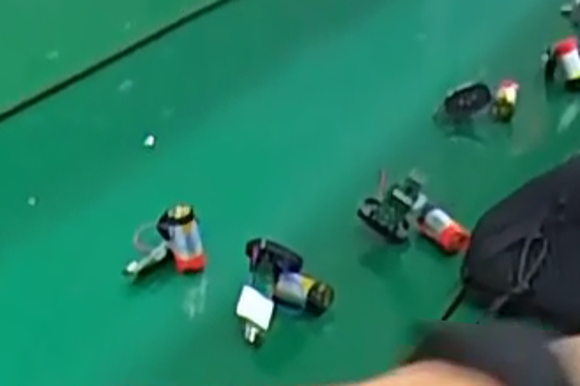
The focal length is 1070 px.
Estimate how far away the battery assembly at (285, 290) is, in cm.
54.8
